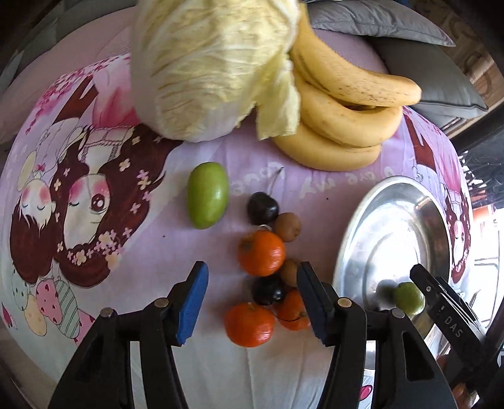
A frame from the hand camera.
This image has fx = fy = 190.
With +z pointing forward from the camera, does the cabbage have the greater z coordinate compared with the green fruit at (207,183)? no
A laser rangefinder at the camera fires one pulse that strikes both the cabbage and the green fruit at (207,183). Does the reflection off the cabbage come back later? no
